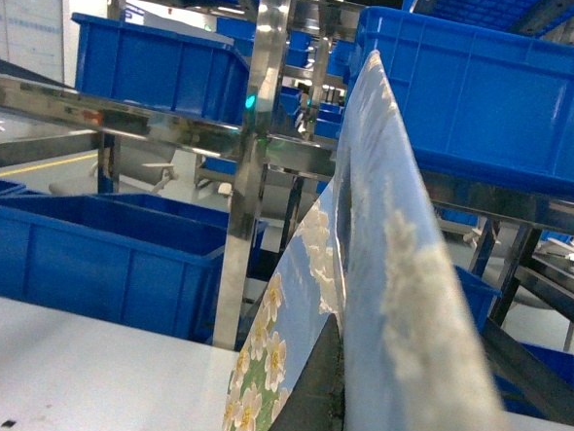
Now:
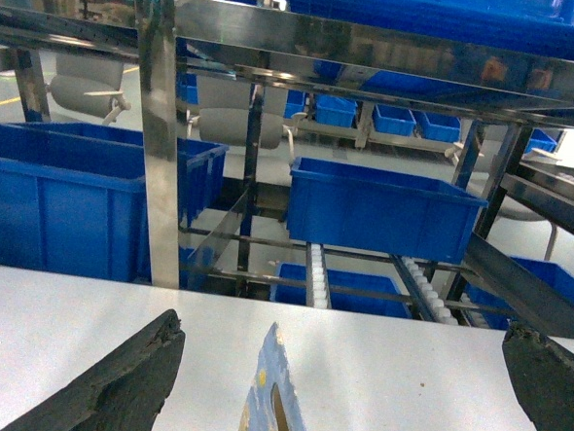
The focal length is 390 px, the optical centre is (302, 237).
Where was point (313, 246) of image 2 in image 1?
hidden
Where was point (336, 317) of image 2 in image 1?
hidden
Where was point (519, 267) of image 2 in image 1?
[532, 356]
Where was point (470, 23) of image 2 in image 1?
[480, 169]
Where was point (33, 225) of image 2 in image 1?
[119, 286]
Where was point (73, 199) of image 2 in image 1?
[155, 269]
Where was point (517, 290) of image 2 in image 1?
[529, 377]
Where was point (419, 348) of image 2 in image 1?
hidden
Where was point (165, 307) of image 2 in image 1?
[224, 368]
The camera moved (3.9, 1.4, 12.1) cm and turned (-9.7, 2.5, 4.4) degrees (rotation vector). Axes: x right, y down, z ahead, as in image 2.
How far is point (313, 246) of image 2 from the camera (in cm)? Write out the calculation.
Same point in image 1: hidden, so can't triangulate
Depth by eye ~ 92.9 cm
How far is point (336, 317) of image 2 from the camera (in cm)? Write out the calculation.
Same point in image 1: hidden, so can't triangulate
Depth by eye ~ 53.2 cm
